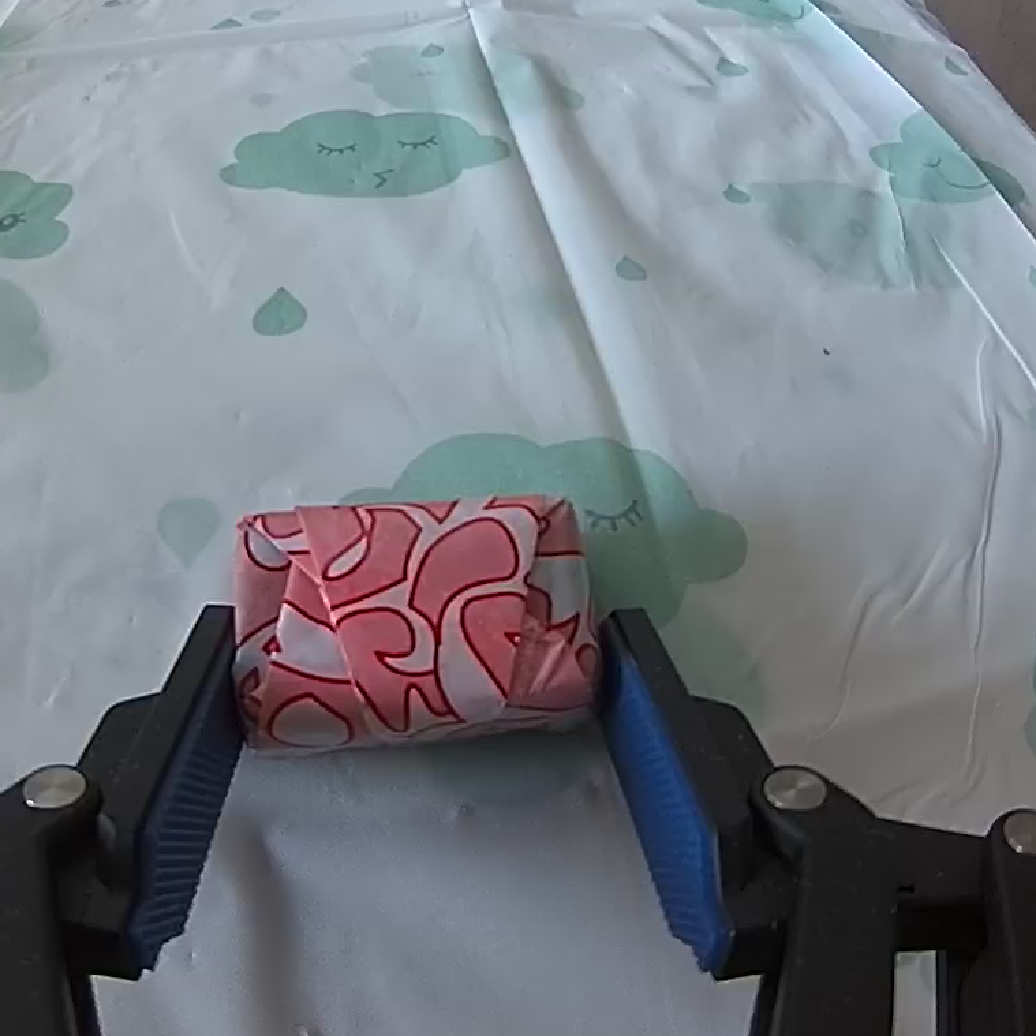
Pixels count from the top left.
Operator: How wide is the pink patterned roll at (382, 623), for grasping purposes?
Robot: about 32mm
